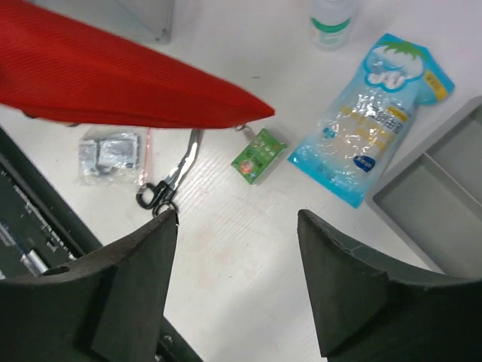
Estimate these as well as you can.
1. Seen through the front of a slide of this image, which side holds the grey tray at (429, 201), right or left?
right
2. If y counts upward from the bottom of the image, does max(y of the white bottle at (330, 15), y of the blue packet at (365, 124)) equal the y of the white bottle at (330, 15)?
yes
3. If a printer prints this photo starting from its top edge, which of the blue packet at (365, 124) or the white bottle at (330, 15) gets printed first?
the white bottle
